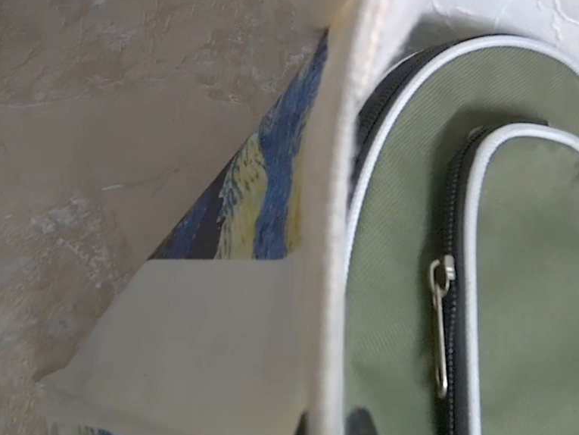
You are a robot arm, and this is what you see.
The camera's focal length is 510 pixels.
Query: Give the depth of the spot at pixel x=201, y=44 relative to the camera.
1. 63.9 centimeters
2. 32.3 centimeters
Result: 2
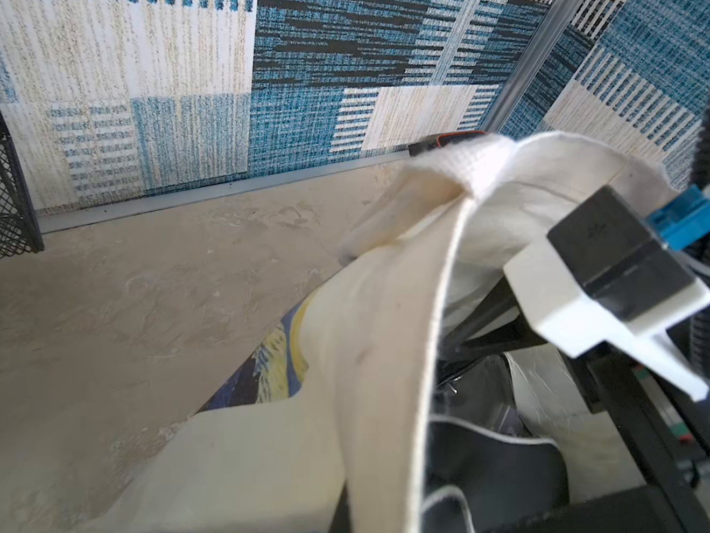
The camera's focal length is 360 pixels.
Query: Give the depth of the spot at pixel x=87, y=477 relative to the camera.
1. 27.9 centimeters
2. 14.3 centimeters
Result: 1
